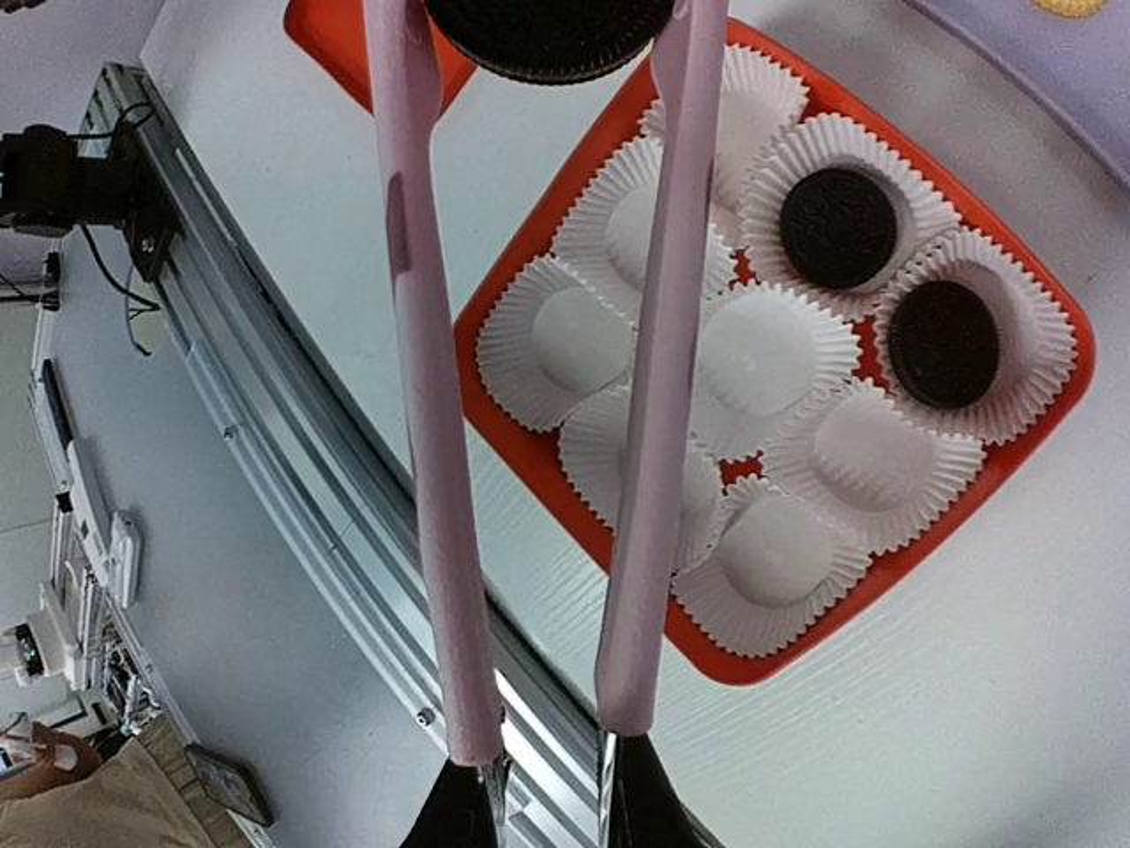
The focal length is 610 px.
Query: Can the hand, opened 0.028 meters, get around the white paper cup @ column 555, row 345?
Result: no
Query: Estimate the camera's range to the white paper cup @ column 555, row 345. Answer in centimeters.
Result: Roughly 25.5 centimeters.
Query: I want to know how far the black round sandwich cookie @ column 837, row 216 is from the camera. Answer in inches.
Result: I'd say 7.7 inches.
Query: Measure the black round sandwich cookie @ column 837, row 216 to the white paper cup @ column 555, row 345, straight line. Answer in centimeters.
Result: approx 12.6 centimeters
